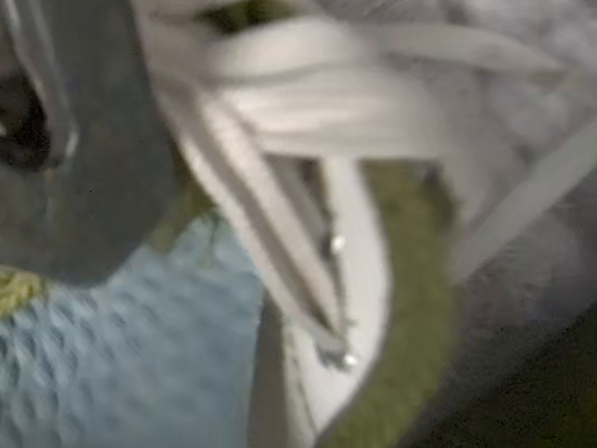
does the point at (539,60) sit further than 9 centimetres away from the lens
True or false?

True.

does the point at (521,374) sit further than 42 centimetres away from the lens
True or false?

False.

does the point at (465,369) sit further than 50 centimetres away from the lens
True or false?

False.

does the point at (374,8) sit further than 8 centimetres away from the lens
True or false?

True.

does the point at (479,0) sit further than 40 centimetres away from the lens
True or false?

False.

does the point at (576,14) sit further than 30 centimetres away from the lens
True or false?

False.

